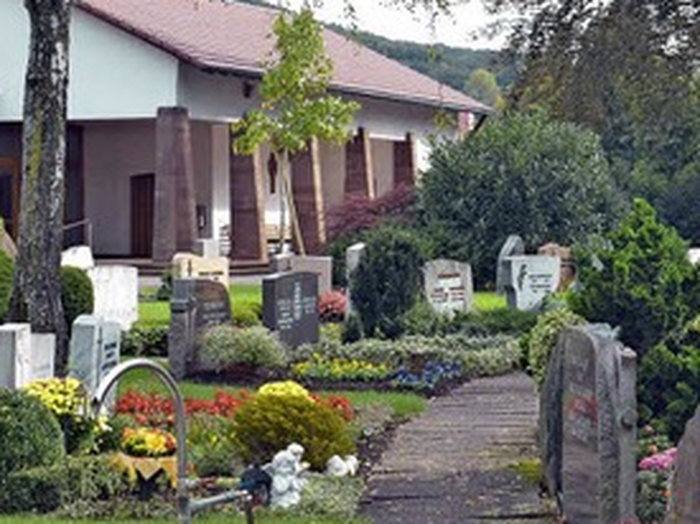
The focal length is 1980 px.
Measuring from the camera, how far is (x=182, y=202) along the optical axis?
130 ft

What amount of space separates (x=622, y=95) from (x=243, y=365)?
28.7 meters

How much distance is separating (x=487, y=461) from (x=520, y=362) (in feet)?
22.0

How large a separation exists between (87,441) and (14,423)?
1225mm

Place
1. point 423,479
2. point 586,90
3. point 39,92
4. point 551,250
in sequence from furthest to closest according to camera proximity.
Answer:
1. point 586,90
2. point 551,250
3. point 39,92
4. point 423,479

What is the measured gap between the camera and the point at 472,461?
1543cm

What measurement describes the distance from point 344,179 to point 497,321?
2421cm

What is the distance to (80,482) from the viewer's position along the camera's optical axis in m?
13.1

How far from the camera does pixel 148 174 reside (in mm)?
45310

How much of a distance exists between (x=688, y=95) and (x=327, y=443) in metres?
33.4

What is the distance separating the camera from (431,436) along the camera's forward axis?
56.0 ft

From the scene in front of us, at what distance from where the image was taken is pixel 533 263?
2965 centimetres

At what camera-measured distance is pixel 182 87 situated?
3986 cm

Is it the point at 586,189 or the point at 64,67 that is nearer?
the point at 64,67

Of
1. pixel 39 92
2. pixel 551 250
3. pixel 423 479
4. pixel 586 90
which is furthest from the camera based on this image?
pixel 586 90

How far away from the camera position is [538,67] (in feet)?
152

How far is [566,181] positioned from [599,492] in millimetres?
26261

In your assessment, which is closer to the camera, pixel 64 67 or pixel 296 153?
pixel 64 67

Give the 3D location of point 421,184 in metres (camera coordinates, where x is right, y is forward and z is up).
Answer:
(1.41, 39.38, 1.54)

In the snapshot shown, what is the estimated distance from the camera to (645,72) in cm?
4588

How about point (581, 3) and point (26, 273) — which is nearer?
point (26, 273)

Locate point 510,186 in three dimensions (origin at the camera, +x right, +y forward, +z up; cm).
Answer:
(302, 3749, 141)

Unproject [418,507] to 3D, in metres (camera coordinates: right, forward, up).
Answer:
(0.46, 13.27, -1.64)
